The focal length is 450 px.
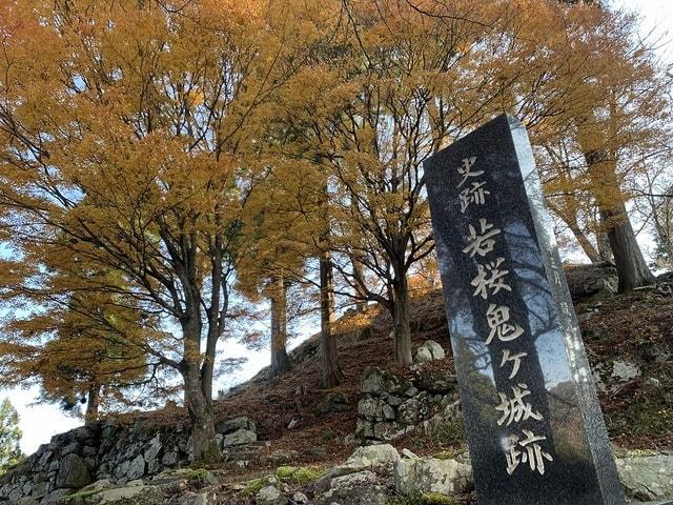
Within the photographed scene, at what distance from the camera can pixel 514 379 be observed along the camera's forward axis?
10.5 feet

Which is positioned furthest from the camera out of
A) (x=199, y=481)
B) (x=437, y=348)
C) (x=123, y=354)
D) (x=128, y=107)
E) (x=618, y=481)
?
(x=437, y=348)

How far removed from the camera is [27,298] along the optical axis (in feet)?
23.9

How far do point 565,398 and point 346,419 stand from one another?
7031 millimetres

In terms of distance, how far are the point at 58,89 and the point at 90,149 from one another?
1.23 m

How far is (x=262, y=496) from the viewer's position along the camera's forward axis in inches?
177

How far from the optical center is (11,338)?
291 inches

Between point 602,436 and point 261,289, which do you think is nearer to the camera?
point 602,436

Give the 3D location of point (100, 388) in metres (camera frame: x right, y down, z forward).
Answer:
(-4.84, 2.79, 9.33)

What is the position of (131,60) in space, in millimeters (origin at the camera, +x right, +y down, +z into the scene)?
(-3224, -3025, 7168)

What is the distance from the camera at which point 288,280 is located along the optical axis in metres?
9.55

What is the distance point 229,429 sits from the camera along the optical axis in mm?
9953

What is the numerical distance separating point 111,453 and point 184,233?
24.0ft

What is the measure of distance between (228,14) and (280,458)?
23.7ft

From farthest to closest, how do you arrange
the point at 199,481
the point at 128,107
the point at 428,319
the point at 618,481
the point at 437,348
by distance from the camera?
1. the point at 428,319
2. the point at 437,348
3. the point at 128,107
4. the point at 199,481
5. the point at 618,481

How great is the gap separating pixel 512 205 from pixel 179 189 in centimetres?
473

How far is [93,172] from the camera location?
5.85m

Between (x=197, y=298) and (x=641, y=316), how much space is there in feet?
26.8

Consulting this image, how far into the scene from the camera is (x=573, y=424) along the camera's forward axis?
2854mm

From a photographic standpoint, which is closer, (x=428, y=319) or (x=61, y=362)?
(x=61, y=362)

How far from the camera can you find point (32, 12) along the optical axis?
21.6ft

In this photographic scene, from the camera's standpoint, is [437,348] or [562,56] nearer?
[562,56]

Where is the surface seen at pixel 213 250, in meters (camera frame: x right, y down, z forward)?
(-2.46, -0.03, 9.12)
